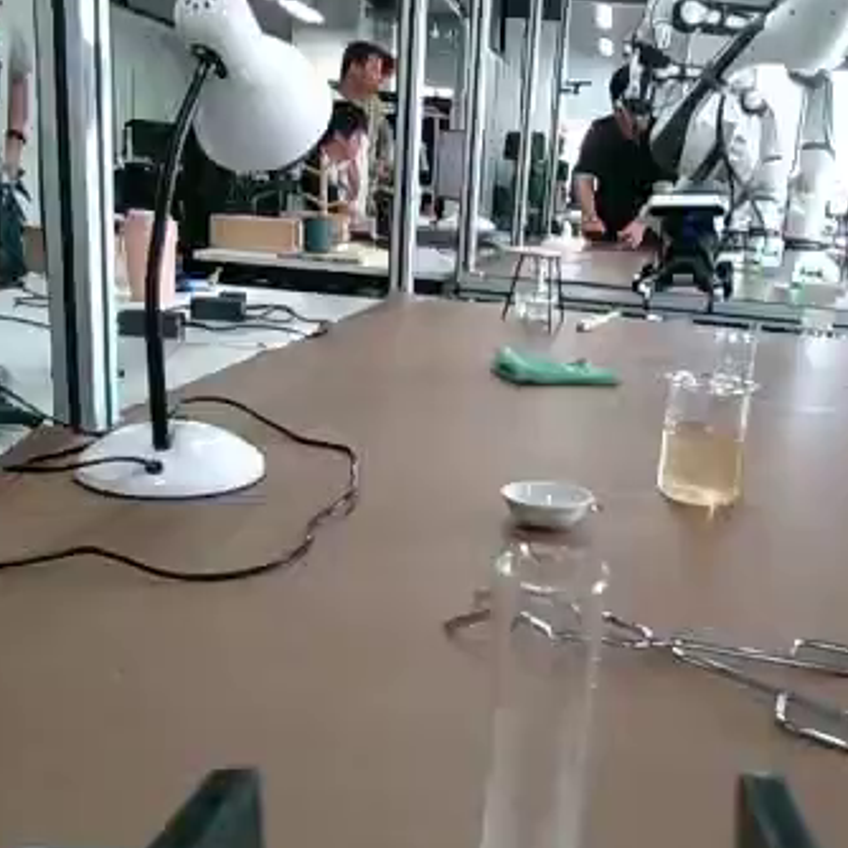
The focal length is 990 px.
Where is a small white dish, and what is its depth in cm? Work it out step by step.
Pixel: (542, 503)
Endpoints: (509, 505), (595, 505)
Apparent span = 595 - 509 = 86 px
Physical span ≈ 6.2 cm
Distance = focal length * physical span / apparent span = 990 * 6.2 / 86 = 71.4 cm
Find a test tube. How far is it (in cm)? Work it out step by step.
Pixel: (547, 585)
Endpoints: (489, 778), (585, 785)
Apparent span = sqrt((585 - 489)^2 + (785 - 778)^2) = 96 px
Physical span ≈ 1.7 cm
Distance = focal length * physical span / apparent span = 990 * 1.7 / 96 = 17.5 cm
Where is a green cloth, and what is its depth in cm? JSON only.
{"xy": [519, 369], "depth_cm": 125.5}
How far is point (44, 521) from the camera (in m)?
0.648
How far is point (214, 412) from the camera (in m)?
0.962
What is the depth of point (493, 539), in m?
0.689
